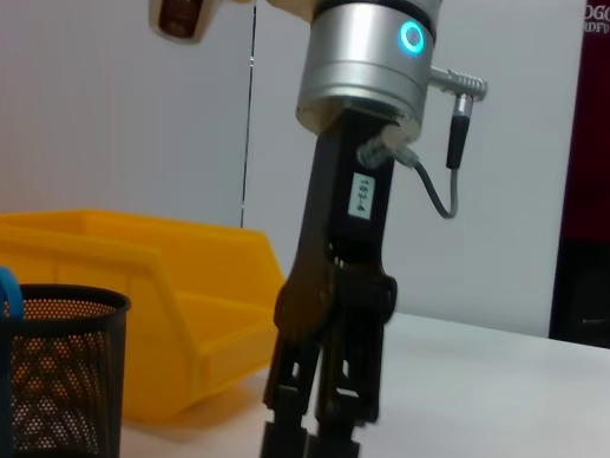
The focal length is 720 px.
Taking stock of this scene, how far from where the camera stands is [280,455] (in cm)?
33.8

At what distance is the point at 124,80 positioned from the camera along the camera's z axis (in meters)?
0.729

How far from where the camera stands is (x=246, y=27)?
92.2cm

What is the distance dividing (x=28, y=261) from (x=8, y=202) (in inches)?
5.10

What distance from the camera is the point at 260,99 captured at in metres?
0.939

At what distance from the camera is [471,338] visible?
2.561ft

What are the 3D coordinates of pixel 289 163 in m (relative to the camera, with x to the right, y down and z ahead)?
(-0.020, -0.085, 0.933)

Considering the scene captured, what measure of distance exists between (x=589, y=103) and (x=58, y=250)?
1051mm

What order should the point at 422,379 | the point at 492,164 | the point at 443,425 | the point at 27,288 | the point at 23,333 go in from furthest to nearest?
the point at 492,164
the point at 422,379
the point at 443,425
the point at 27,288
the point at 23,333

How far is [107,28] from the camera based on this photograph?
2.288 ft

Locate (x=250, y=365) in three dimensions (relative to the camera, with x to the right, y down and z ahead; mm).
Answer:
(-39, 98, 516)

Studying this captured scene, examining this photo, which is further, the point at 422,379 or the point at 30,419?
the point at 422,379

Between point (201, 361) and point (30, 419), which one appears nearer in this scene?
point (30, 419)

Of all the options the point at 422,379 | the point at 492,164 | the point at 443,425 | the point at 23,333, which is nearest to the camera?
the point at 23,333

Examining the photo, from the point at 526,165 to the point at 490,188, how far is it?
0.048 m

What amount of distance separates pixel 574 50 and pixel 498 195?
18.1 centimetres

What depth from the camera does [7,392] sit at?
1.107 feet

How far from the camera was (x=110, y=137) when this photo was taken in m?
0.720

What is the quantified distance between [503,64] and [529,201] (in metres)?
0.162

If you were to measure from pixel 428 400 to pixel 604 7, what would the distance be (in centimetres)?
93.7

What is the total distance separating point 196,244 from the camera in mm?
601

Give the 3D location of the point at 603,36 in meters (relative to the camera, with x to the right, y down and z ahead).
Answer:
(0.515, -0.334, 1.240)
